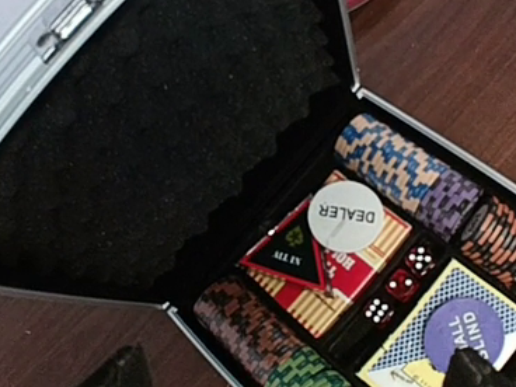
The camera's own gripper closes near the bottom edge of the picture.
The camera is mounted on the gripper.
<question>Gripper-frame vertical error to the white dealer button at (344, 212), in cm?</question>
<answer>7.8 centimetres down</answer>
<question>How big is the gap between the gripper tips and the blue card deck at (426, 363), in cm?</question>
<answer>18.4 centimetres</answer>
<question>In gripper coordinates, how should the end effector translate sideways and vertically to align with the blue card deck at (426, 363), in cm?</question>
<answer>7.5 centimetres right; 13.3 centimetres down</answer>
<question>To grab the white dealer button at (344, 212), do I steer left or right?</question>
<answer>Right</answer>
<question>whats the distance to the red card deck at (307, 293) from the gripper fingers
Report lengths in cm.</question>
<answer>19.6 centimetres</answer>
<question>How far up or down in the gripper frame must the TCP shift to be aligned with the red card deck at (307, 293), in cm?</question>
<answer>12.2 centimetres down</answer>
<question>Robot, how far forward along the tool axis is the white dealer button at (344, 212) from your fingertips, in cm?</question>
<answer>18.0 centimetres</answer>
